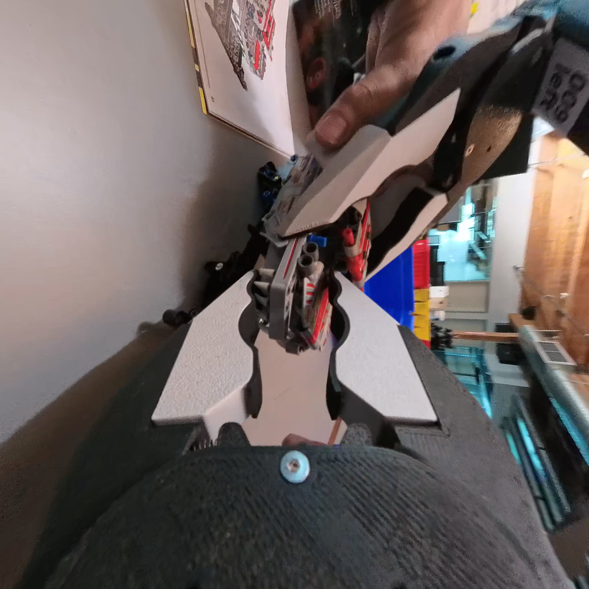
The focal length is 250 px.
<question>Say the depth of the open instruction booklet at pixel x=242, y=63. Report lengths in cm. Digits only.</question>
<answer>19.3</answer>
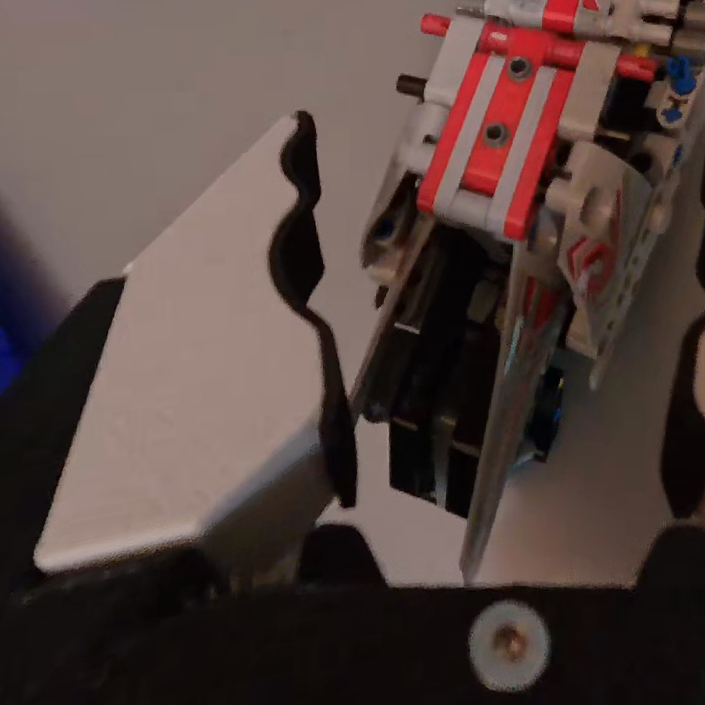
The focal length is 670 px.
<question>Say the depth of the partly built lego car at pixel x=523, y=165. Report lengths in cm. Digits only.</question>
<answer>13.1</answer>
